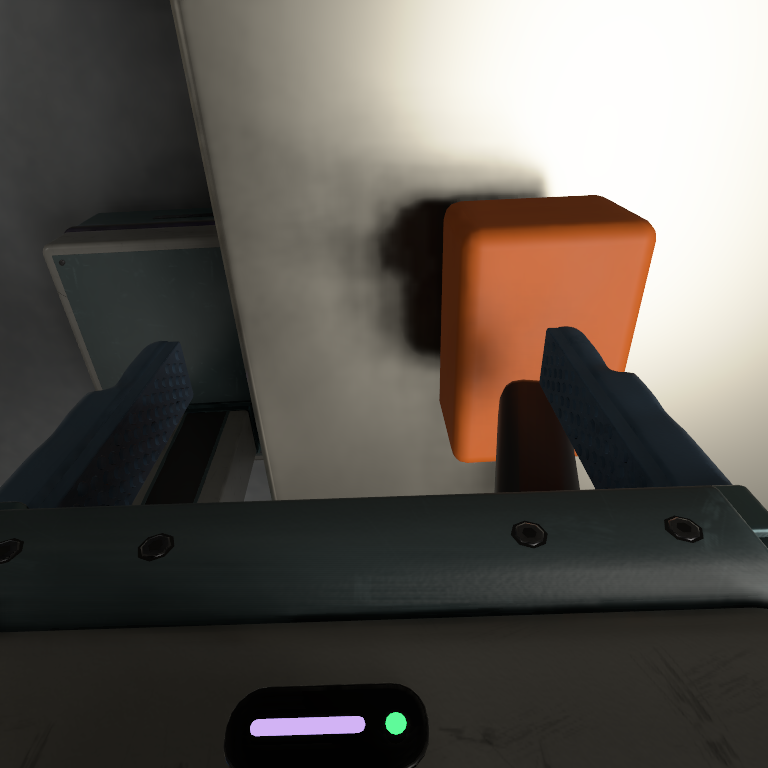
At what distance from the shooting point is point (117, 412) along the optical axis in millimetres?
125

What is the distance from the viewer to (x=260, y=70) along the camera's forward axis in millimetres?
246

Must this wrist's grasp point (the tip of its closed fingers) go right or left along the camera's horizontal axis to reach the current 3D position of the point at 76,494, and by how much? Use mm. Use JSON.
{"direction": "left", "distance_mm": 55}

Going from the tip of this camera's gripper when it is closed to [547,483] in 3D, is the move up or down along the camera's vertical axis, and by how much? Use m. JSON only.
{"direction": "down", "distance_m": 0.035}

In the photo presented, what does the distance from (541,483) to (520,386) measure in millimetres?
53

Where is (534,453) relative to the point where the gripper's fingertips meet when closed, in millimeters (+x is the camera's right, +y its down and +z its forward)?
(53, 28, -2)

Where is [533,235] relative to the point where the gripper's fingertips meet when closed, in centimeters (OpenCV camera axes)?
(6.5, -5.1, 4.1)

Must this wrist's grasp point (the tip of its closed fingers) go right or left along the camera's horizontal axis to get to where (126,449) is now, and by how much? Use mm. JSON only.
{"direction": "left", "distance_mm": 54}

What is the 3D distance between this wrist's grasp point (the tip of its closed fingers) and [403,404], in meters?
0.19

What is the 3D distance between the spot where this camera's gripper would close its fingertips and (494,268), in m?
0.08

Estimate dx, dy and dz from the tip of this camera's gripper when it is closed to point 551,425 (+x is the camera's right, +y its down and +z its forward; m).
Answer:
(0.062, 0.021, 0.010)

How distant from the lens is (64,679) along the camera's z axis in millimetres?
54

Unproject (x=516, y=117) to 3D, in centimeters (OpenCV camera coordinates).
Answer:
(6.7, -13.4, 26.2)

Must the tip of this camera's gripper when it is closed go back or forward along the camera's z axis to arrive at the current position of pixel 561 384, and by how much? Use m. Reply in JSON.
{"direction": "back", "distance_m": 0.020}

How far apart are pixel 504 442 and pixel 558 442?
0.02m

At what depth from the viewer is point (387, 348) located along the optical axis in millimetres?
327

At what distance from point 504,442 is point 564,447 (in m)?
0.02

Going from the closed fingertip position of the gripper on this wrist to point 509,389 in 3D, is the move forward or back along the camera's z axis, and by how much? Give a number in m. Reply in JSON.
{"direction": "forward", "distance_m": 0.033}

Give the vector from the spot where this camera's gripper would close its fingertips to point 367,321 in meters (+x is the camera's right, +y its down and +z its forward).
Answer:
(-0.004, -0.031, 0.153)

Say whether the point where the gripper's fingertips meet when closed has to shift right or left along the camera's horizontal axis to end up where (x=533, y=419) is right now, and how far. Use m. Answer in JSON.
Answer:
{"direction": "right", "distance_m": 0.057}
